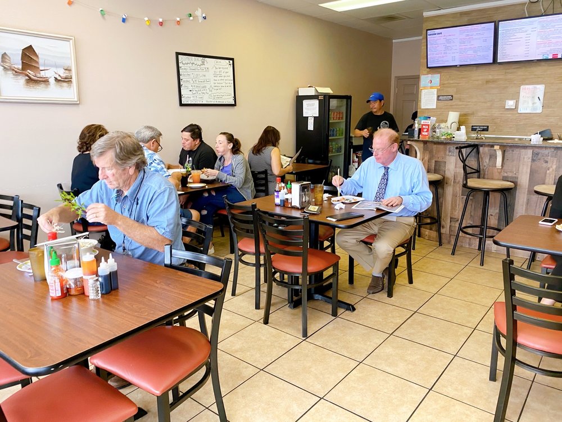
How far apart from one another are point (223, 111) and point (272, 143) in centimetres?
89

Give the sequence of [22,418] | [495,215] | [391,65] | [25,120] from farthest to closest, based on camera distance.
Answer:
[391,65] > [495,215] > [25,120] > [22,418]

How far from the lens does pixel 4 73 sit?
3400mm

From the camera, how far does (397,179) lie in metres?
3.30

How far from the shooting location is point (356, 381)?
2236 millimetres

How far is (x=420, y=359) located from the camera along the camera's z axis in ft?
8.02

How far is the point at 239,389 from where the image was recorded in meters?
2.18

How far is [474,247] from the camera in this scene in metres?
4.54

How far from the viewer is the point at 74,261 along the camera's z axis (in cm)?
163

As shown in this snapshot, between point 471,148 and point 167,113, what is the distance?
3.34 metres

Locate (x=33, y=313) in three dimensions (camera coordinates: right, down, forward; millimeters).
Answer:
(-861, 357, 1433)

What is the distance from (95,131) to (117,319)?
109 inches

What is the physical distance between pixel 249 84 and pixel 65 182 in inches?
106

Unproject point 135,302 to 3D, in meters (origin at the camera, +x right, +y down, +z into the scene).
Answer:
(-0.53, 0.34, 1.51)

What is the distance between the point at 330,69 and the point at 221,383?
19.1 feet

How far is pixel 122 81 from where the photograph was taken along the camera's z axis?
4207mm

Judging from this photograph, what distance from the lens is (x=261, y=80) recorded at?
569 centimetres

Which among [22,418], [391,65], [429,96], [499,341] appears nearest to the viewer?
[22,418]

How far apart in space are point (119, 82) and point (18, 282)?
3003 mm

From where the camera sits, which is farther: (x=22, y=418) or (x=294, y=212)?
(x=294, y=212)

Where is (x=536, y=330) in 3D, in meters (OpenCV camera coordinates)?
(1.13, 0.53, 1.83)

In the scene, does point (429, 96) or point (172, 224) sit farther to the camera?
point (429, 96)
